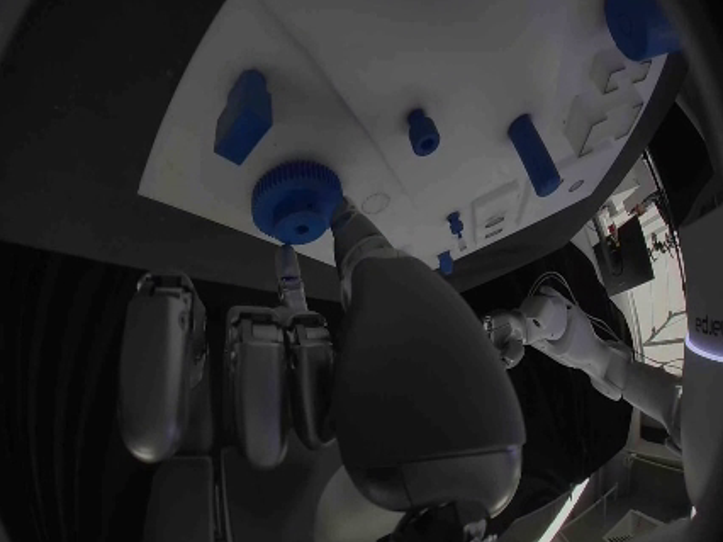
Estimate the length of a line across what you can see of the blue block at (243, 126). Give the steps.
Physical size ≈ 3.1 cm
Opposite edges: (230, 160), (264, 74)
Size in pixels = √((264 − 230)² + (160 − 74)²) = 92 px
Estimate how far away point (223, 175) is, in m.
0.113
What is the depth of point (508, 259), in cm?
46.2
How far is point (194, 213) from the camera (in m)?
0.131
